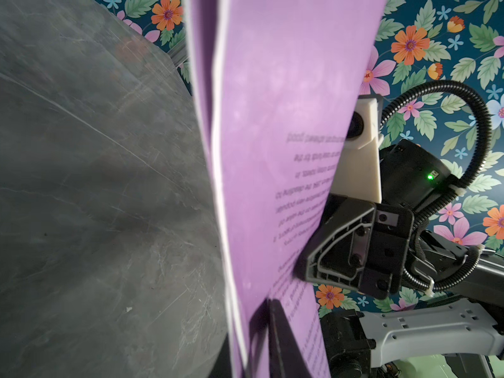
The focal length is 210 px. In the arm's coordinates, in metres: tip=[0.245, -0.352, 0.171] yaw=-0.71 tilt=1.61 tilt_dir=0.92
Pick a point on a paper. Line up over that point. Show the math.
Paper: at (293, 50)
Spot straight below the gripper: (263, 309)
Error right in the picture ≈ -0.073 m, after correcting for the viewing angle (in raw pixels, the point is right of the landing spot)
Error up in the picture ≈ -0.005 m, after correcting for the viewing angle (in raw pixels, the point is above the landing spot)
Picture right, in the arm's axes = (cos(yaw), sin(yaw)) = (cos(-0.71), sin(-0.71)) = (0.758, -0.652)
Picture up, in the arm's axes = (-sin(yaw), cos(yaw)) = (0.652, 0.758)
Move = error right · picture right + error up · picture up = -0.073 · (0.758, -0.652) + (-0.005) · (0.652, 0.758) = (-0.059, 0.044) m
New position = tip + move = (0.245, -0.352) + (-0.059, 0.044) = (0.186, -0.308) m
Length of the move = √((-0.059)² + 0.044²) = 0.074 m
Lined up before the move (within 0.02 m)? 0.074 ≥ 0.02, so no
